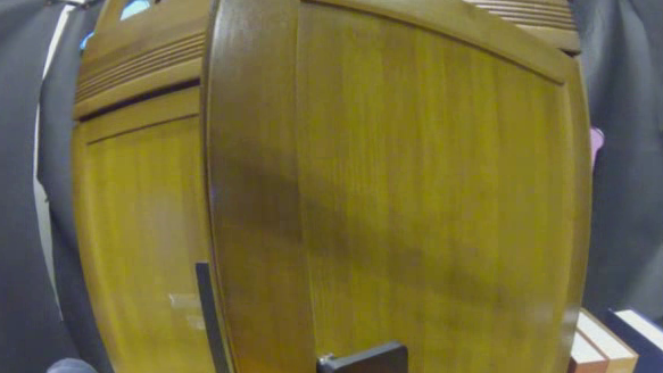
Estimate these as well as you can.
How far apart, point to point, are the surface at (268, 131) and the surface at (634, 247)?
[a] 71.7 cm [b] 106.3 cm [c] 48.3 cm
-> [b]
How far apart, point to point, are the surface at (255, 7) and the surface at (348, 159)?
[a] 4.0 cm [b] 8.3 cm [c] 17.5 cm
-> [b]
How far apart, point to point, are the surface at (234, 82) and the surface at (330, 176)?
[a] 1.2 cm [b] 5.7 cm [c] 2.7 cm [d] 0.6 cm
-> [b]
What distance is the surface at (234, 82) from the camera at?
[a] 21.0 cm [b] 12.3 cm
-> [b]
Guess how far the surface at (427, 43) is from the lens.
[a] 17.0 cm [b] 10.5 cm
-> [a]
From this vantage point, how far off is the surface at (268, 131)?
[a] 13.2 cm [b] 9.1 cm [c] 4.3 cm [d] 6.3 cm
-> [a]
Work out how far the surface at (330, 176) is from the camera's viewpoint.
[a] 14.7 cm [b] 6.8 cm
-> [a]
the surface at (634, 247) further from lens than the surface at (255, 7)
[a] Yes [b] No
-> [a]
